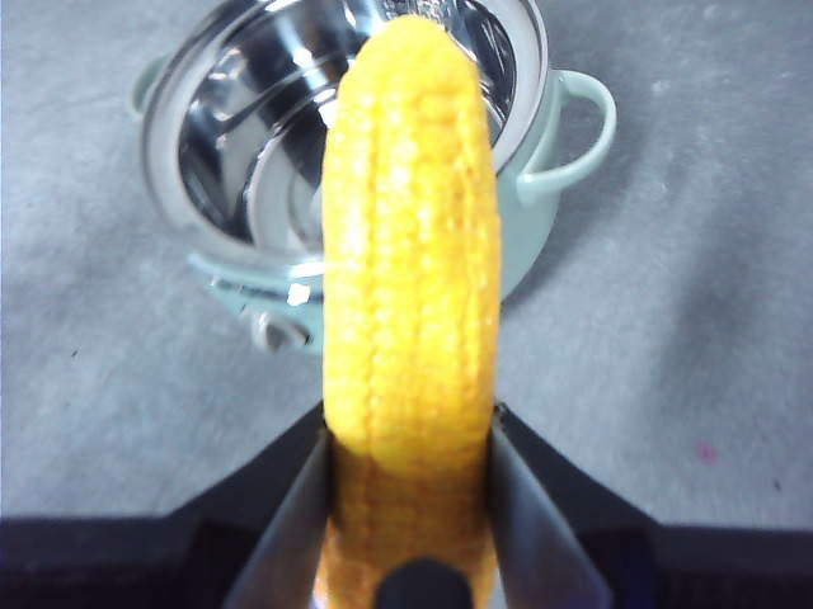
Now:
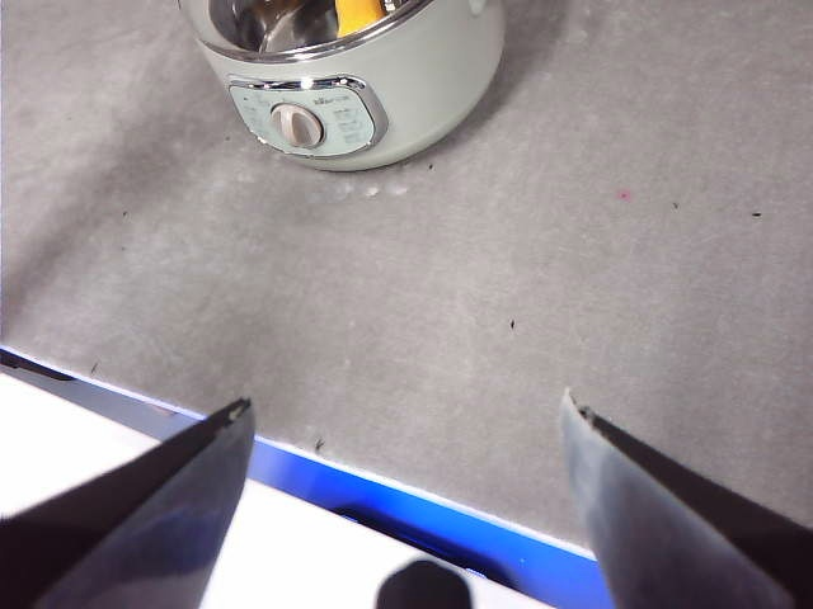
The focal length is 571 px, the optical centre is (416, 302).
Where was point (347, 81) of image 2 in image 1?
hidden
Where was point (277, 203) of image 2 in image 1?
[254, 374]
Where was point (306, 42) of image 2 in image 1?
[305, 174]
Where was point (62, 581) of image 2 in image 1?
on the gripper
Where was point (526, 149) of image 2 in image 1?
[576, 352]
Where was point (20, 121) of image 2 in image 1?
out of view
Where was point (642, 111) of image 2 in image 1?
[737, 322]
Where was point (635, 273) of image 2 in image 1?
hidden
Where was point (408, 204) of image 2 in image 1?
hidden
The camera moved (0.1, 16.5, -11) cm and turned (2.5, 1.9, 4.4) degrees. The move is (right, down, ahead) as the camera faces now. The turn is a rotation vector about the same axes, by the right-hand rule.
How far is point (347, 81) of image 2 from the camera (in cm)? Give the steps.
In image 1: hidden, so can't triangulate
Estimated depth ≈ 39.1 cm
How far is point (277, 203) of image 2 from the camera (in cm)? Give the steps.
In image 1: (254, 374)
Lens distortion: small
Corrected for the turn = (254, 374) rotated by (-2.5, -1.9, -4.4) degrees = (239, 413)
Parallax in y = 413 - 203 = 210 px
Pixels from centre = 413 - 302 = 111 px
Depth = (focal length · move down - pixels from centre · move ahead) / parallax = (571 · 16.5 - 111 · (-11)) / 210 = (9421.5 - (-1221)) / 210 = 10642.5 / 210 = 50.7 cm
